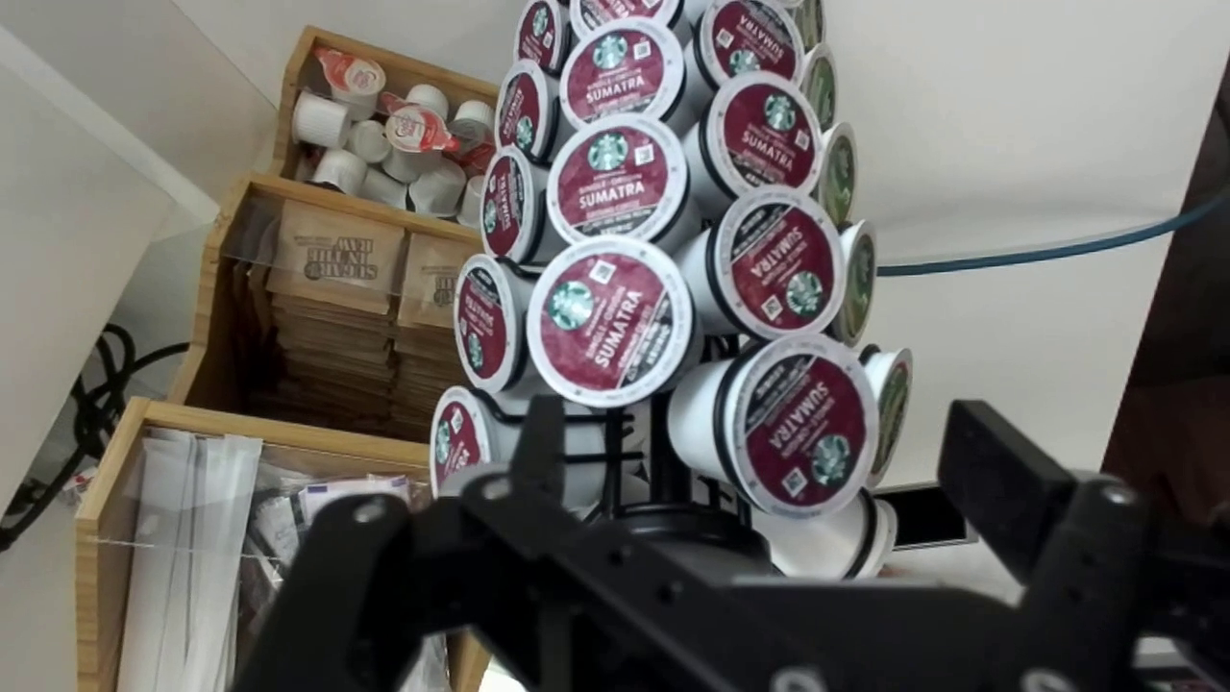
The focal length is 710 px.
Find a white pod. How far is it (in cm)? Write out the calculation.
Position in the image: (774, 414)
Endpoints: (750, 351), (805, 517)
Span in the image = sqrt((805 - 750)^2 + (517 - 351)^2) = 175 px
True span: about 4.6 cm
Distance from the camera = focal length * true span / span in the image = 710 * 4.6 / 175 = 18.7 cm
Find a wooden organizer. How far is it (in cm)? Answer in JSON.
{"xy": [309, 450], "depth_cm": 31.3}
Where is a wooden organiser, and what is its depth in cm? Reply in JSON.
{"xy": [407, 70], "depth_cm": 46.3}
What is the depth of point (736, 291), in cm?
19.6
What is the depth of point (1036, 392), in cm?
76.1
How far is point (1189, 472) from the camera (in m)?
2.104
